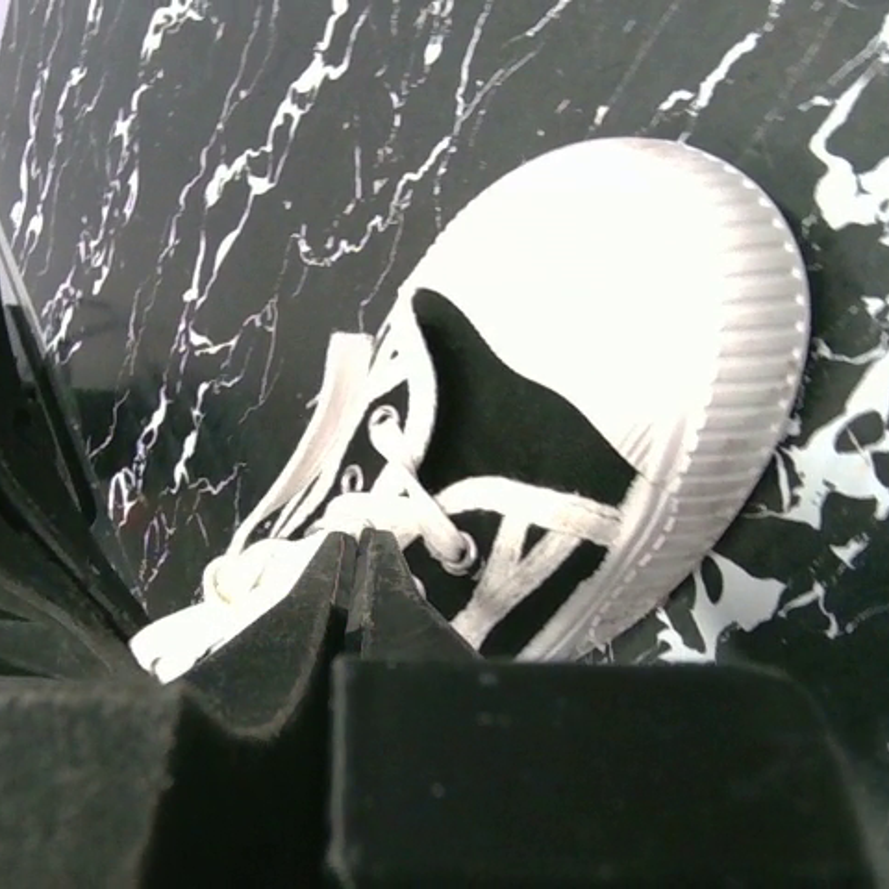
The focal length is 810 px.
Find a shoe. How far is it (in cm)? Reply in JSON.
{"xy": [547, 421], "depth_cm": 16.0}
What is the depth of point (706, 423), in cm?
14.1
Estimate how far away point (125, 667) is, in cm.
20.9
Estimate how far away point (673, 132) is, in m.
0.18
